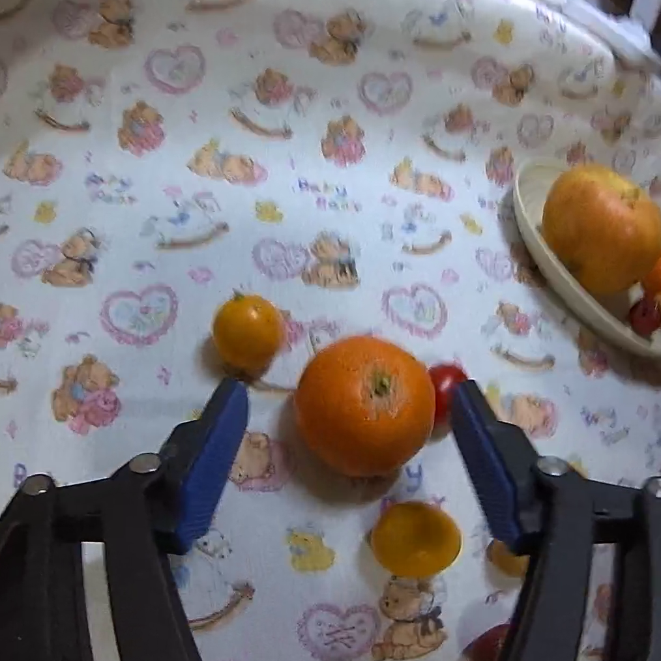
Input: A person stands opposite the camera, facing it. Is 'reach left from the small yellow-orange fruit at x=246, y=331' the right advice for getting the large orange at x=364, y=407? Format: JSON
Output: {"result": "yes"}
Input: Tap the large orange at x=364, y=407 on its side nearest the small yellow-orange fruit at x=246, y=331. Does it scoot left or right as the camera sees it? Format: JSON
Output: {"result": "right"}
